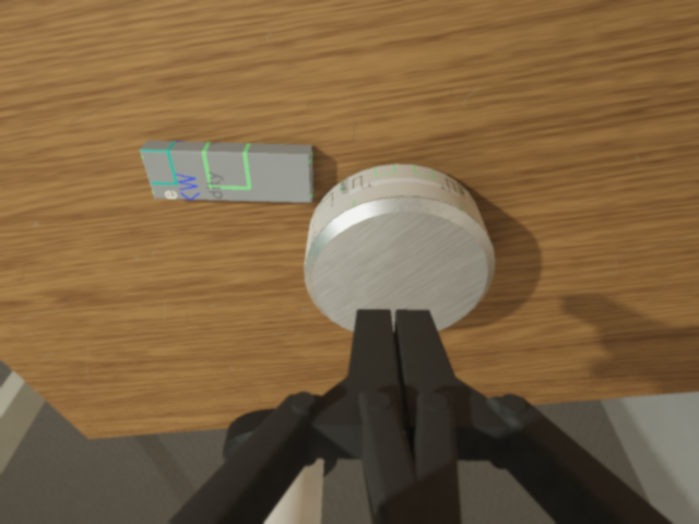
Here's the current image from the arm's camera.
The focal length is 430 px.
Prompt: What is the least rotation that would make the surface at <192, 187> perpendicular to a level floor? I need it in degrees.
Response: 90

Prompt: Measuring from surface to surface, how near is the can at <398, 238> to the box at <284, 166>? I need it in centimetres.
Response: 0.4

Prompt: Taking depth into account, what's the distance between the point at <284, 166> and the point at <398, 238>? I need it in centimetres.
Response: 5.7

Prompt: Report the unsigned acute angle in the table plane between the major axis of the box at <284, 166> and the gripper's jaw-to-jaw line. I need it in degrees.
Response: 2

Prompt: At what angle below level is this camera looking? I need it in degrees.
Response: 49

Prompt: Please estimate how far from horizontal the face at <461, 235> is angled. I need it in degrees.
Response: 1

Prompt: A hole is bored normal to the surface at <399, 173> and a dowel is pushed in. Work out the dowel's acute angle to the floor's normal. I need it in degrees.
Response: 90

